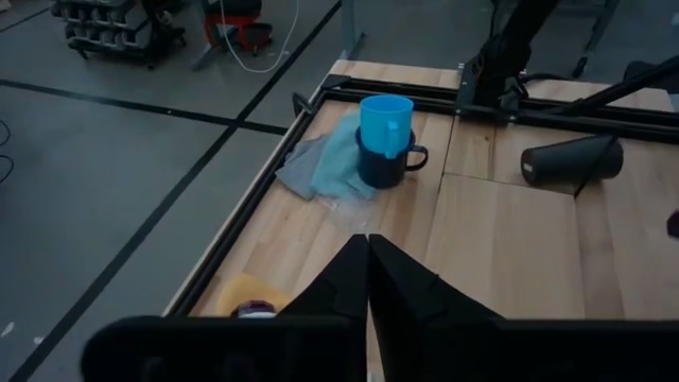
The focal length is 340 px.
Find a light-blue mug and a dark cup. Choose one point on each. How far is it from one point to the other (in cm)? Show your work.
Light-blue mug: at (385, 109), depth ≈ 57.5 cm
Dark cup: at (383, 170), depth ≈ 58.9 cm
Gap in the image plane ≈ 10.0 cm
Depth gap = 58.9 − 57.5 = 1.4 cm
Total distance = √(gap in the image plane² + depth gap²) = √(10.0² + 1.4²) = 10.1 cm
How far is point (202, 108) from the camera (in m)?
2.45
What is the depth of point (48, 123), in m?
2.50
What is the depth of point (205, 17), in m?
2.79
